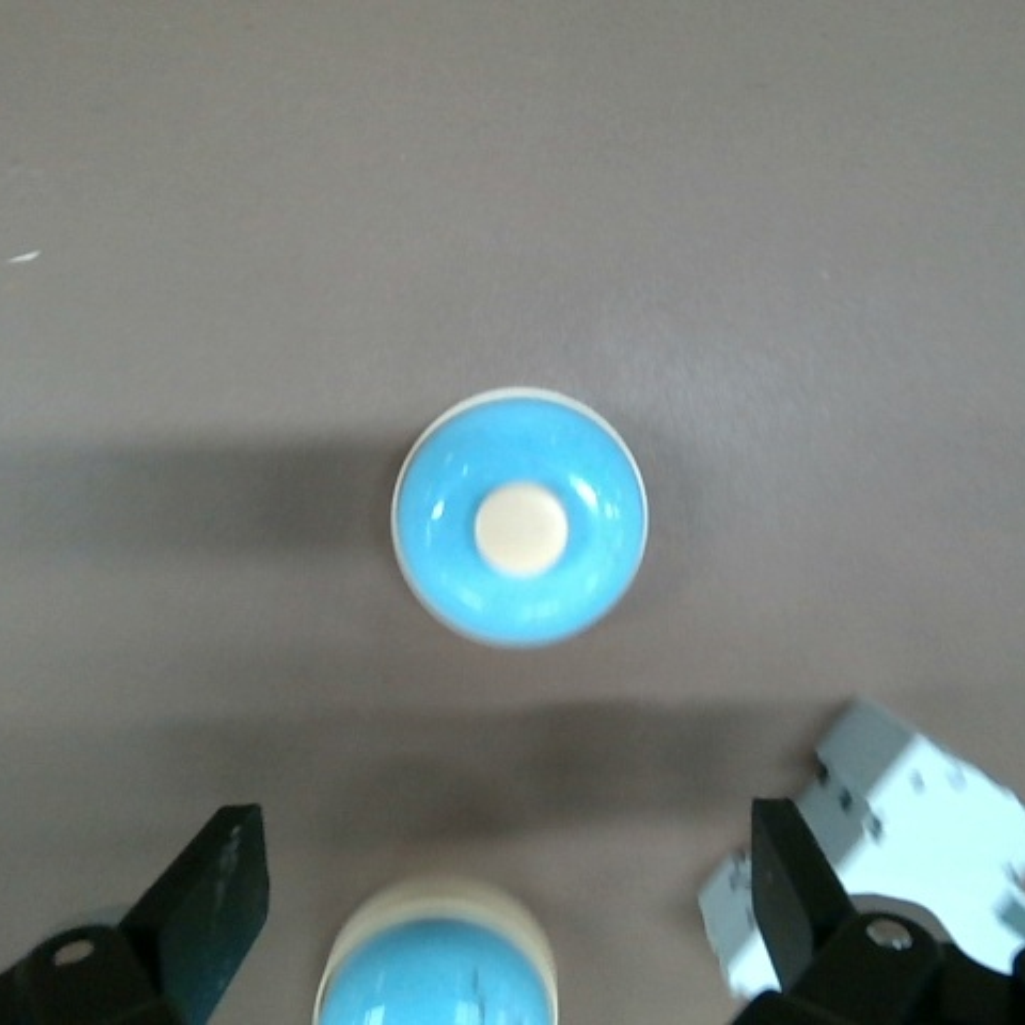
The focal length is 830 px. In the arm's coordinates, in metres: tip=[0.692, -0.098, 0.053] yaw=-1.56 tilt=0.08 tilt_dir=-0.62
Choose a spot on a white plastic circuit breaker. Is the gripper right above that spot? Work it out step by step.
White plastic circuit breaker: at (910, 823)
Spot straight below the gripper: (510, 730)
Error right in the picture: about 0.092 m
Error up in the picture: about -0.014 m
Picture right, in the arm's axes = (cos(yaw), sin(yaw)) = (cos(-1.56), sin(-1.56)) = (0.011, -1.000)
Picture up, in the arm's axes = (-sin(yaw), cos(yaw)) = (1.000, 0.011)
Move = error right * picture right + error up * picture up = 0.092 * (0.011, -1.000) + (-0.014) * (1.000, 0.011) = (-0.013, -0.092) m
Target = tip + move = (0.692, -0.098) + (-0.013, -0.092) = (0.679, -0.190) m
Distance to move = sqrt((-0.013)^2 + (-0.092)^2) = 0.093 m
Lined up (within 0.02 m)? 0.093 >= 0.02, so no
